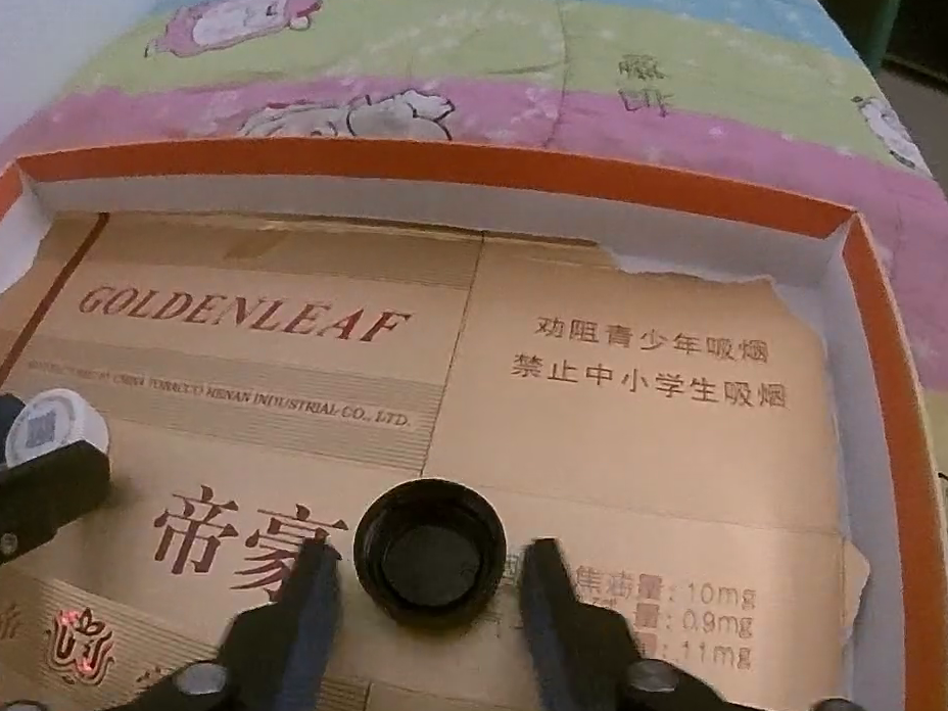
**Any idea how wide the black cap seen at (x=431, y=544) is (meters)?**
0.029 m

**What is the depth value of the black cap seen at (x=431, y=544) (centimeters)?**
12.4 cm

